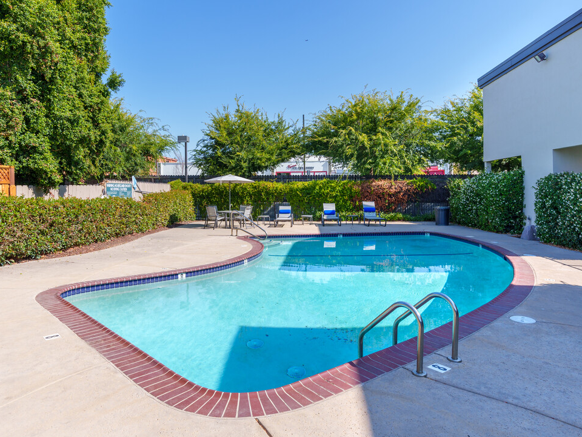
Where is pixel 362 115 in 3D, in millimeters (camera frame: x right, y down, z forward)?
(4028, -5820, 19364)

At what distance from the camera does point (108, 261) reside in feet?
24.6

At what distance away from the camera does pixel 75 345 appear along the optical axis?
326 cm

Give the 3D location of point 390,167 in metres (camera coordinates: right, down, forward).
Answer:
(5.28, -2.72, 18.15)

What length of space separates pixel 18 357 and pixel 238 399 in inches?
83.1

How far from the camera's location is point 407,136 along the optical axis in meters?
20.5

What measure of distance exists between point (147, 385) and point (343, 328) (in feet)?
8.95

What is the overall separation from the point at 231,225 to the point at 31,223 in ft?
21.0

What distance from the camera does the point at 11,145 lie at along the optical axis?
10.9 meters

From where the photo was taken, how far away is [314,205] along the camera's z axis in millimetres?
16771

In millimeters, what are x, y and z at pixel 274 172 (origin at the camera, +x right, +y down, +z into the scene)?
(-1155, -3322, 24375)

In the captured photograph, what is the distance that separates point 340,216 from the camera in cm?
1656

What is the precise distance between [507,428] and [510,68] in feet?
42.0

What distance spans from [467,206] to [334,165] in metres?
10.8

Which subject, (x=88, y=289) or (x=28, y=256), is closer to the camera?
(x=88, y=289)

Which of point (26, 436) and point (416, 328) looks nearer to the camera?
point (26, 436)

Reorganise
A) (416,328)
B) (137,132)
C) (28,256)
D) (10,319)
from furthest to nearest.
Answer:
(137,132)
(28,256)
(416,328)
(10,319)

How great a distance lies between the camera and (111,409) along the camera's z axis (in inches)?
88.7

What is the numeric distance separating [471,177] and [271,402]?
1382 cm

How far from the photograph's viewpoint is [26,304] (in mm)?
4382

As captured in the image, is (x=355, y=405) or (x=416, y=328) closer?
(x=355, y=405)

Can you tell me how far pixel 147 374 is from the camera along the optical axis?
278 centimetres

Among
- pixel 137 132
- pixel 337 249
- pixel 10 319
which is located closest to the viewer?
pixel 10 319
